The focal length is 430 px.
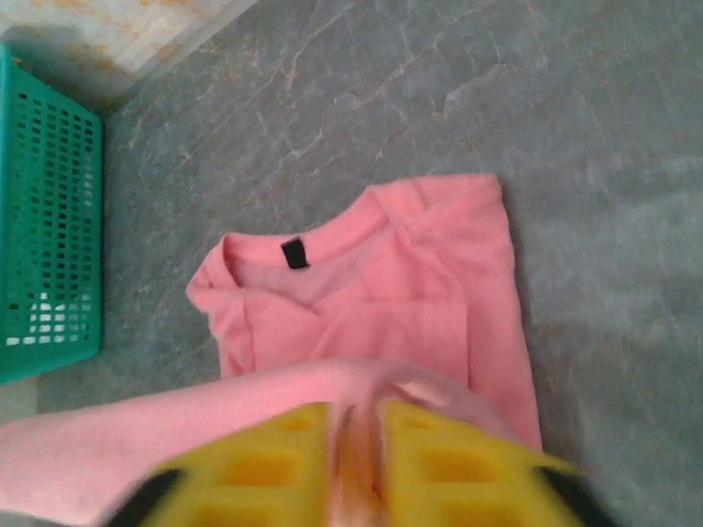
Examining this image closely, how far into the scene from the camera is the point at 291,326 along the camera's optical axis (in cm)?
28.3

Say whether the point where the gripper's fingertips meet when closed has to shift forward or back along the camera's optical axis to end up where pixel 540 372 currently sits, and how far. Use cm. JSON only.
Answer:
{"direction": "forward", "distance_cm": 10.6}

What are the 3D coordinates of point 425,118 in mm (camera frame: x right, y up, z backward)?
(40, 82, -247)

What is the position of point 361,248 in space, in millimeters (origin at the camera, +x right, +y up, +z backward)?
(4, 7, -266)

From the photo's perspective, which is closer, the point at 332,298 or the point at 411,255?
the point at 411,255

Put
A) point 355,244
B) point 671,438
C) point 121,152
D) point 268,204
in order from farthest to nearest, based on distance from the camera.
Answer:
point 121,152, point 268,204, point 355,244, point 671,438

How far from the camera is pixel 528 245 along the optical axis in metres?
0.207

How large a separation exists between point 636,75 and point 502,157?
0.064 metres

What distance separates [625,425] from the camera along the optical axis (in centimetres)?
17.8

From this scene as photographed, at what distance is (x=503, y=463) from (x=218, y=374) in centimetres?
31.4

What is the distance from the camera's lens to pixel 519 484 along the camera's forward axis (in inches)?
2.34

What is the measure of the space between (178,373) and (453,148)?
30.1 cm

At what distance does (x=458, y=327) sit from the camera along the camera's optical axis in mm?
210

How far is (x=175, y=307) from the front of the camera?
1.271 ft

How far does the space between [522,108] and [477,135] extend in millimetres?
25

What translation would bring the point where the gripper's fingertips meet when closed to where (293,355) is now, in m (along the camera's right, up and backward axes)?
(-0.041, -0.026, -0.185)

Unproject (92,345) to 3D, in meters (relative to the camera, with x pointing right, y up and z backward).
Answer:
(-0.280, -0.091, -0.454)

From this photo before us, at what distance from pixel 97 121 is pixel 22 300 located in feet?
0.740

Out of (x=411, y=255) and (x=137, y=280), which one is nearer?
(x=411, y=255)

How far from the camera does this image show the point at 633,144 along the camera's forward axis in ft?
0.603

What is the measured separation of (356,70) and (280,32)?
93 millimetres

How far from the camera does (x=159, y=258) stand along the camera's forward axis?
0.410 metres

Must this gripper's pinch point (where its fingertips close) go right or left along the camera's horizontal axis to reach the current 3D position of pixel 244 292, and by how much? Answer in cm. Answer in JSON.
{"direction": "left", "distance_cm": 8.0}

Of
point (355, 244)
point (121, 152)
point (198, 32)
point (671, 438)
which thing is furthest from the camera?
point (121, 152)

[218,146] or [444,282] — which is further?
[218,146]

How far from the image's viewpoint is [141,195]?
442 millimetres

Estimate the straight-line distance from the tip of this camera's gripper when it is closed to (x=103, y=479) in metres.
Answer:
0.124
